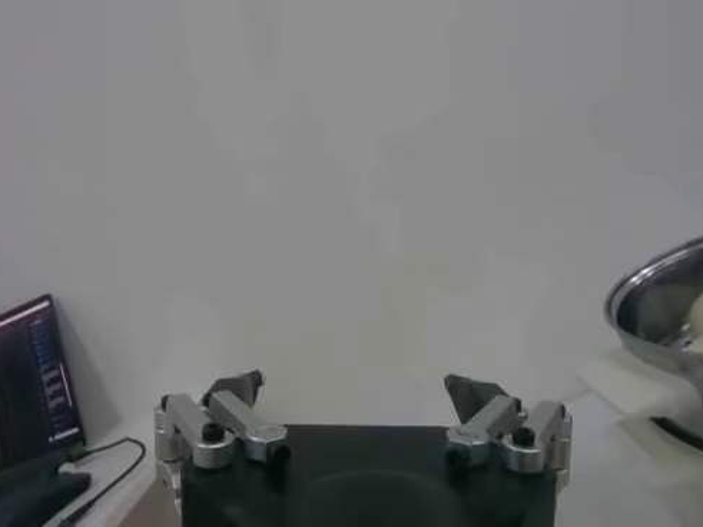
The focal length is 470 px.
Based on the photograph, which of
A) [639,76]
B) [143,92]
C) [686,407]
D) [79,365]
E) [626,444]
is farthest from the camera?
[79,365]

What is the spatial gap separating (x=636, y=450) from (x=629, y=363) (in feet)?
0.232

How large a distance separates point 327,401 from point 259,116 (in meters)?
0.444

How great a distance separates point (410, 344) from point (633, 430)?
360 millimetres

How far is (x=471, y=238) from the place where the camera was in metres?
0.681

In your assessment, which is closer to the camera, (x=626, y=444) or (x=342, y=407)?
(x=626, y=444)

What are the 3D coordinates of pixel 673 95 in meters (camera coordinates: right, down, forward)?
(0.418, -0.218, 0.620)

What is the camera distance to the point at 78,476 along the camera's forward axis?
0.540 m

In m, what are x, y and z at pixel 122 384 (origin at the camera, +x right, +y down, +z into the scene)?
(-0.383, 0.202, 0.771)

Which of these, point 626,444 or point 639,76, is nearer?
point 626,444

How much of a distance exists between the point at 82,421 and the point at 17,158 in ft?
1.419

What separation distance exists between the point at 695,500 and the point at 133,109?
785mm

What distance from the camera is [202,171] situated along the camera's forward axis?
703 millimetres

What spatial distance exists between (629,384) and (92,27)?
0.806 meters

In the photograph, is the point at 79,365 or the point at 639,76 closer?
the point at 639,76

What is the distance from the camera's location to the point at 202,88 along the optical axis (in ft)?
2.241

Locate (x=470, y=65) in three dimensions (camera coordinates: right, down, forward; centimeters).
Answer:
(16.0, -26.8, 64.1)

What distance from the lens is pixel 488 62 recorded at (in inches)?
25.10

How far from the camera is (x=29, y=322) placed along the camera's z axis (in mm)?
755

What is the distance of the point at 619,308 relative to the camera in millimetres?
431

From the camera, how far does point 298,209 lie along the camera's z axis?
69.8cm

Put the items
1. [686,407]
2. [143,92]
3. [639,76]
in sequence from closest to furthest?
[686,407] < [639,76] < [143,92]

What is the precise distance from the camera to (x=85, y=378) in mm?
776
